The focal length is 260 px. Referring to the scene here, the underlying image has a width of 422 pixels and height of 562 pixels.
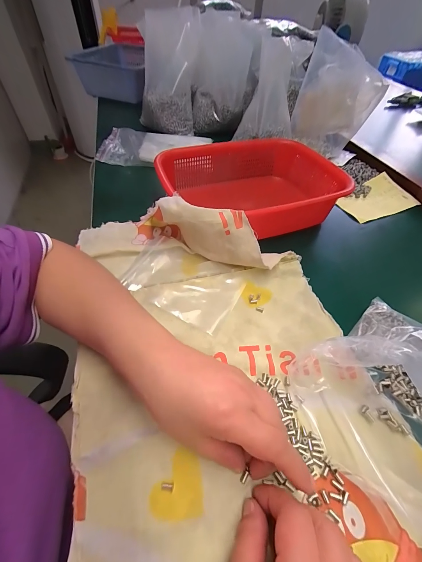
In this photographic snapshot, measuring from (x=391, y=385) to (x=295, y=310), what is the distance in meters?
0.12

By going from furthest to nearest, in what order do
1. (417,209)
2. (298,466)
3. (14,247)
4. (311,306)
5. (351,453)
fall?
(417,209) > (311,306) > (14,247) > (351,453) > (298,466)

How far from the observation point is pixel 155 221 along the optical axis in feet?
1.33

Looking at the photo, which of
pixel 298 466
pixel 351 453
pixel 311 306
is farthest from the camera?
pixel 311 306

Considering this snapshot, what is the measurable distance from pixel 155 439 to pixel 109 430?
0.04 m

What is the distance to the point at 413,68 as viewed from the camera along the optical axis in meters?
1.95

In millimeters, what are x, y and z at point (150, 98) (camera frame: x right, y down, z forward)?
(-142, -430, 604)

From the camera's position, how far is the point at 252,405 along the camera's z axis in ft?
0.59

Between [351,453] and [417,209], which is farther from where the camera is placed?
[417,209]

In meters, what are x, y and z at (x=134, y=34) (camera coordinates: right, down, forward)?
(-0.333, -1.079, 1.120)

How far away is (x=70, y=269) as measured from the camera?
0.27 meters

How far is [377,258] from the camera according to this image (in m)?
0.59

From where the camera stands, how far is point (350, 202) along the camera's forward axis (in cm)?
49.9

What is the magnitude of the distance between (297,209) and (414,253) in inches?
14.32

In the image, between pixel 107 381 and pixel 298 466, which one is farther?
pixel 107 381

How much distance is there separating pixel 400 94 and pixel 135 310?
1195 mm

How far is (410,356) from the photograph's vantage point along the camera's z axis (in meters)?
0.20

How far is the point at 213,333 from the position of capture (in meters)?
0.29

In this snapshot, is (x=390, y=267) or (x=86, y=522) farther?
(x=390, y=267)

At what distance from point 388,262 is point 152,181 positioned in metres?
0.56

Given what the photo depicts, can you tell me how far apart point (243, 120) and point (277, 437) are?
0.59 metres

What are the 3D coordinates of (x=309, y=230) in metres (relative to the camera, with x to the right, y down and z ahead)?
(0.169, -0.087, 0.437)

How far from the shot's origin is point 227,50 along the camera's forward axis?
701mm
